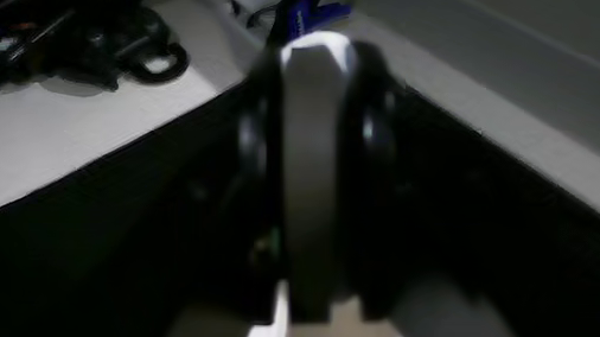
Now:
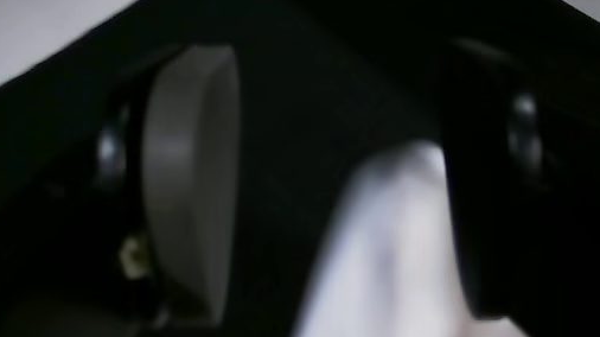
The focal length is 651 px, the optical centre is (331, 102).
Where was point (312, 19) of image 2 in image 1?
hidden
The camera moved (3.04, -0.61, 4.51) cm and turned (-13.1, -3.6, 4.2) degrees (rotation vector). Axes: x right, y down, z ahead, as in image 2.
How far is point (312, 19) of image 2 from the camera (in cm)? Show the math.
In image 1: hidden, so can't triangulate
Depth ≈ 57.0 cm
